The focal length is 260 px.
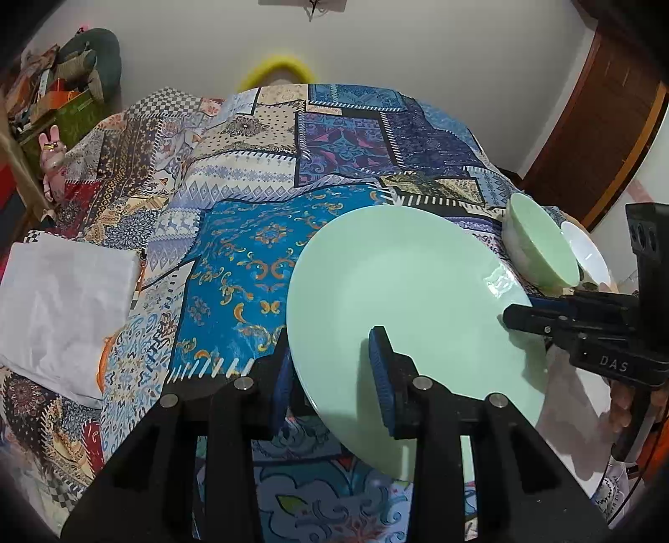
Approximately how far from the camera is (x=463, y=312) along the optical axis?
16.0 centimetres

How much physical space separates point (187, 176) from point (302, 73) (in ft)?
3.601

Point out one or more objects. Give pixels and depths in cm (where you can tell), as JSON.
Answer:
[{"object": "green bowl", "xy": [540, 247]}, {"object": "pale green plate", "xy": [402, 293], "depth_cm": 15.7}, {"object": "white folded cloth", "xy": [63, 313]}, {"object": "white bowl", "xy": [586, 251]}, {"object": "patterned tablecloth", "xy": [251, 259], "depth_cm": 20.5}, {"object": "brown door", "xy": [594, 125]}]

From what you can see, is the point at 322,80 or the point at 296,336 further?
the point at 322,80

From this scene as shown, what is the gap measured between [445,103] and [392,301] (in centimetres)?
169.4

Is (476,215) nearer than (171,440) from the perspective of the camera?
No

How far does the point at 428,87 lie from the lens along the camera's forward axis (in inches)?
46.18

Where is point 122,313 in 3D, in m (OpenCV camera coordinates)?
(-0.308, 0.063, 0.274)

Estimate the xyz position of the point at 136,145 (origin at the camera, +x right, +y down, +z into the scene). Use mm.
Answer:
(-523, -327, 464)

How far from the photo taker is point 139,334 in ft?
0.661

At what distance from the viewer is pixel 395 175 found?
36.4cm

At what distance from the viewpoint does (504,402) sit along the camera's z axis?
6.4cm

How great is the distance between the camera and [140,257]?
330mm

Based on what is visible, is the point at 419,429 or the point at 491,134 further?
the point at 491,134

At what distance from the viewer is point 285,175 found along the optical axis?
38.5 cm

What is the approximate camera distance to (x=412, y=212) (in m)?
0.184

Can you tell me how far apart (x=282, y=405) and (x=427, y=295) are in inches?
4.62

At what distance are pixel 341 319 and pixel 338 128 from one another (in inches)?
20.00
